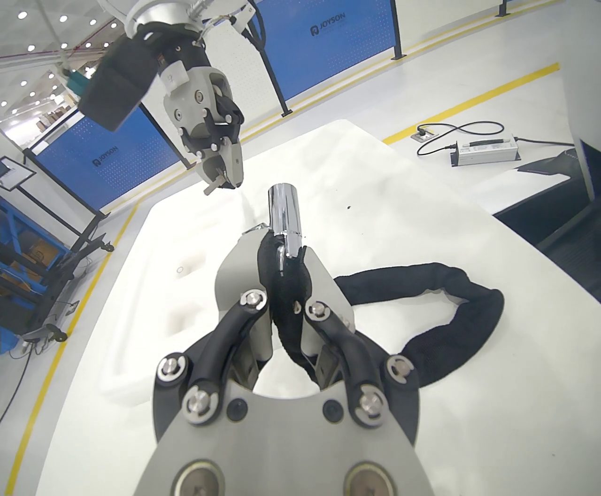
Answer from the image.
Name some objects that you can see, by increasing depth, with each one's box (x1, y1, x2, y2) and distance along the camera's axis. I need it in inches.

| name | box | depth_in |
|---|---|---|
| white power adapter | [450, 132, 520, 166] | 38.0 |
| cardboard box | [28, 240, 59, 268] | 87.6 |
| blue partition panel | [257, 0, 395, 100] | 90.1 |
| blue partition panel | [38, 108, 179, 209] | 108.1 |

